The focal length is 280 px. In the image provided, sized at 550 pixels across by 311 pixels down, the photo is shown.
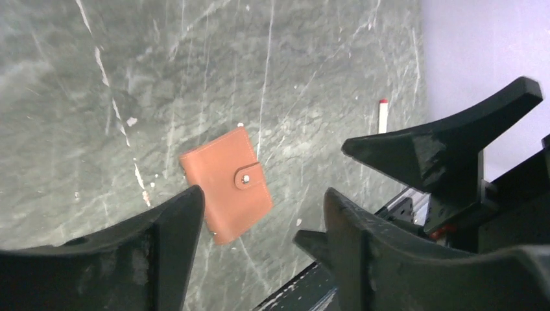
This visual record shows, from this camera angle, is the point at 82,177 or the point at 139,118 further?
the point at 139,118

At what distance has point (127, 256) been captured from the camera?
7.8 cm

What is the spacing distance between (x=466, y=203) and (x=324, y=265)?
0.094 meters

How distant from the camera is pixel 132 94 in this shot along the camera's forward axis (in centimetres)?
24.5

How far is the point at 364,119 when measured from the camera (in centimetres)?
46.7

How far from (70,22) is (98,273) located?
9.04 inches

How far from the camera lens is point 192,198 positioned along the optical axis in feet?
0.457

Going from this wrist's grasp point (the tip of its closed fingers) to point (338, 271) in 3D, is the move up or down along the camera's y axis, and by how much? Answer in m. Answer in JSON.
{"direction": "down", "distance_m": 0.035}

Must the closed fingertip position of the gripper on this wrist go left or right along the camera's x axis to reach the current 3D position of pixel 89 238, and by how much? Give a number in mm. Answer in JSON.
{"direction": "left", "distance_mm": 48}

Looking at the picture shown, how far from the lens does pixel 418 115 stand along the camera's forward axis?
588 mm

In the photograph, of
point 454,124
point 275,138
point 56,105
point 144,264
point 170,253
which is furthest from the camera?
point 275,138

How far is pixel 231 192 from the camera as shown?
0.291 metres

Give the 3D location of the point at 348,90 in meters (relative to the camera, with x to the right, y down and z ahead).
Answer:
(0.115, -0.104, 0.434)

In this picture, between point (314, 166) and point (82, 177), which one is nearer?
point (82, 177)

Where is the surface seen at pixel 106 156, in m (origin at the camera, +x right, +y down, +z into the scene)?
(-0.142, -0.001, 0.236)

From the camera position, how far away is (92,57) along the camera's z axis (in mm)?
224

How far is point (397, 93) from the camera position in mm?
530

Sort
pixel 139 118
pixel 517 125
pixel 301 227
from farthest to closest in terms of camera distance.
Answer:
1. pixel 517 125
2. pixel 301 227
3. pixel 139 118

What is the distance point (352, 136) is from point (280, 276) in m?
0.239

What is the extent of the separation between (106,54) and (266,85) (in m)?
0.168

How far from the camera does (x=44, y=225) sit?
0.213 meters

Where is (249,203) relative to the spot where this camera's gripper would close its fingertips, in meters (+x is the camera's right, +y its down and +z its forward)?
(-0.021, 0.033, 0.158)

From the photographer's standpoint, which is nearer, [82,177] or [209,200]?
[82,177]

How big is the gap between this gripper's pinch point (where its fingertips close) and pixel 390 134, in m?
0.111

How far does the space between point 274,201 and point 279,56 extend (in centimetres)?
18.0

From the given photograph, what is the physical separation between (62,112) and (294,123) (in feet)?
0.803

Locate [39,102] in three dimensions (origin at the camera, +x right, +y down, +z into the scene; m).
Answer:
(-0.175, -0.041, 0.206)
